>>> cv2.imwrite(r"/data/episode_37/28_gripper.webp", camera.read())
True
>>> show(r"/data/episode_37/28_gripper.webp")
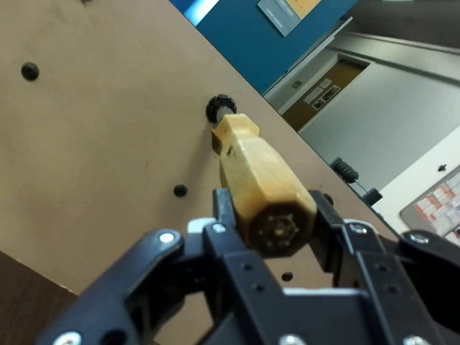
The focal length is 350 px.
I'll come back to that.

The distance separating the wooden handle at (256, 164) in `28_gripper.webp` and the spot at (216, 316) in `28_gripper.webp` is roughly 8 cm.
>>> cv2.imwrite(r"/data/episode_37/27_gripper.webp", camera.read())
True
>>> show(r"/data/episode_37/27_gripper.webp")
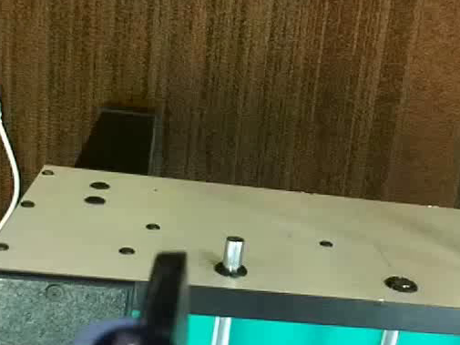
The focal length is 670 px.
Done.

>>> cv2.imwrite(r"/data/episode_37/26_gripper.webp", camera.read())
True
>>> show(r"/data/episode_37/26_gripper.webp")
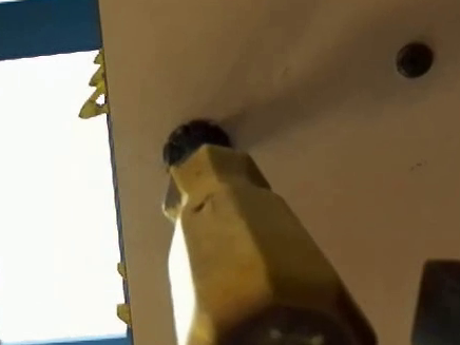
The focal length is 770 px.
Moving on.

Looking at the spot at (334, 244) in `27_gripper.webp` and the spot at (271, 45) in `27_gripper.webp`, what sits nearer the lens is the spot at (334, 244) in `27_gripper.webp`.
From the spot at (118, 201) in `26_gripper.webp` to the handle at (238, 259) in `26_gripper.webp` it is 16 cm.
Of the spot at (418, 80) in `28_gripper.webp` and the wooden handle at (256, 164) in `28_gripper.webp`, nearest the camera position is the wooden handle at (256, 164) in `28_gripper.webp`.
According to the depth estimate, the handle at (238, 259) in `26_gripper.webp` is 16 cm from the camera.
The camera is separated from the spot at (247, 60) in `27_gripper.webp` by 137 cm.
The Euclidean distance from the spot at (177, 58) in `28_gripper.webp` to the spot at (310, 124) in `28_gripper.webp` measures 397 cm.
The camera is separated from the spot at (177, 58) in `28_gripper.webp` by 28 cm.
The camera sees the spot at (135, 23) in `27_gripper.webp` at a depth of 133 cm.
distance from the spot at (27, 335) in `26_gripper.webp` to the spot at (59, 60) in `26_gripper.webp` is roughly 127 cm
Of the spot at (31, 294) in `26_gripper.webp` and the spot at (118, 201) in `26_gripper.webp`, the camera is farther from the spot at (31, 294) in `26_gripper.webp`.
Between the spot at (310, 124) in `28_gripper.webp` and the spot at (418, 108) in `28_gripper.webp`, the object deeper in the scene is the spot at (310, 124) in `28_gripper.webp`.
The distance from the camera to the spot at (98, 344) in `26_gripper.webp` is 330 cm.
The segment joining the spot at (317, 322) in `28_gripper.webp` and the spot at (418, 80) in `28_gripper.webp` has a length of 377 cm.
